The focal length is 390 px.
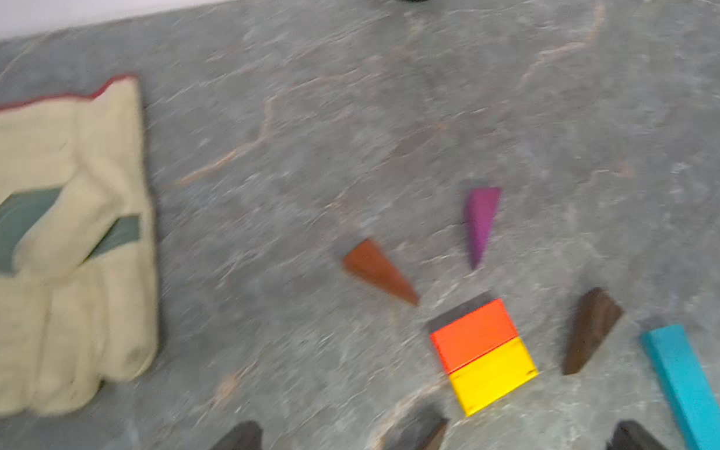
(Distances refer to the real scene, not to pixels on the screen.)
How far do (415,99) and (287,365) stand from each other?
0.253 metres

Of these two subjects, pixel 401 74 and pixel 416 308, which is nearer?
pixel 416 308

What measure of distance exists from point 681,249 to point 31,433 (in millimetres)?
510

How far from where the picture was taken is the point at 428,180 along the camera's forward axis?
350 mm

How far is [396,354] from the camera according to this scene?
29.8cm

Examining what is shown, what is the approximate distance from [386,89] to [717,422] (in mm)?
376

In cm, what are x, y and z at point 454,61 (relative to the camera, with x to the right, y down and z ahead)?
(10.1, -16.1, 40.0)

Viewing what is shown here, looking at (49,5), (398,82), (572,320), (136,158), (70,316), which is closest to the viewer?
(572,320)

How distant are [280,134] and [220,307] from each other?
0.151 metres

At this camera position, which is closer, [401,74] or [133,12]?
[401,74]

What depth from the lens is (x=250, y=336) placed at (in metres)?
0.313

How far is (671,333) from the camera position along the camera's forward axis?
0.268m

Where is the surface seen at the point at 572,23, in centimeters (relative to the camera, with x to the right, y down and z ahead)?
(24.4, -21.7, 41.4)

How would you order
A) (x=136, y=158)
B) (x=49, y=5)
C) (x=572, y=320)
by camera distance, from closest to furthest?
(x=572, y=320) < (x=136, y=158) < (x=49, y=5)

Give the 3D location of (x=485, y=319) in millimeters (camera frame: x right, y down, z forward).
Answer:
(97, 67, 286)

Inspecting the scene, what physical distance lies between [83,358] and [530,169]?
371 millimetres

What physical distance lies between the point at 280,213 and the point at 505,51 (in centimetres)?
28.3

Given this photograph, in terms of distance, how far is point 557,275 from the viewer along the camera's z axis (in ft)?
1.011

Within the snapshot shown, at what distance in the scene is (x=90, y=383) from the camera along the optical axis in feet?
0.978

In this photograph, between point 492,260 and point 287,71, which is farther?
point 287,71

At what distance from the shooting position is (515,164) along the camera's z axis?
0.350 meters

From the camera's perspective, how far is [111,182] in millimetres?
345

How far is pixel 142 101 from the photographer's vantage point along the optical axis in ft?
1.320
